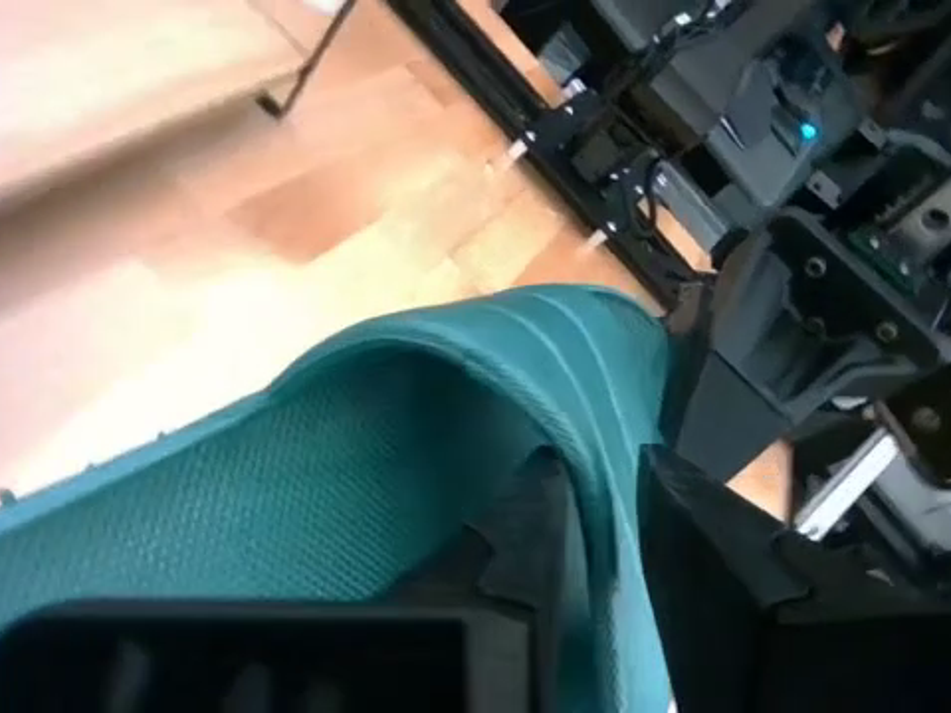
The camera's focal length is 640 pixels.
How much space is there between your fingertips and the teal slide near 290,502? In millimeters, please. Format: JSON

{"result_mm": 71}

